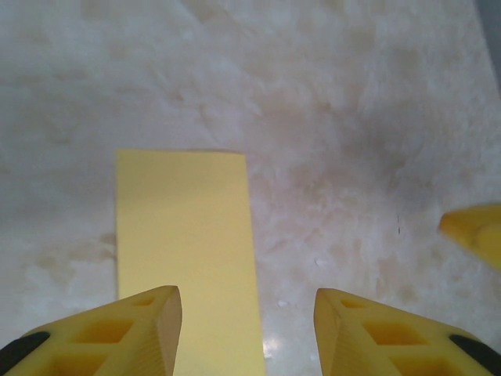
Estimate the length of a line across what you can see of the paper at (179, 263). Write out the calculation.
True span ≈ 10.1 cm
Edges: (117, 269), (253, 257)
Apparent span = √((253 − 117)² + (269 − 257)²) = 137 px
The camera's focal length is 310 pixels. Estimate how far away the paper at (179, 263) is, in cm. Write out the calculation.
Depth = focal length × true span ÷ apparent span = 310 × 10.1 ÷ 137 = 22.9 cm
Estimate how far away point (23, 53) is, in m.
0.195
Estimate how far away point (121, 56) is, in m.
0.223
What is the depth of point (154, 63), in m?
0.234
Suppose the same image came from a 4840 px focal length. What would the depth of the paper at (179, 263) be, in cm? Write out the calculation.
Depth = focal length × true span ÷ apparent span = 4840 × 10.1 ÷ 137 = 356.8 cm
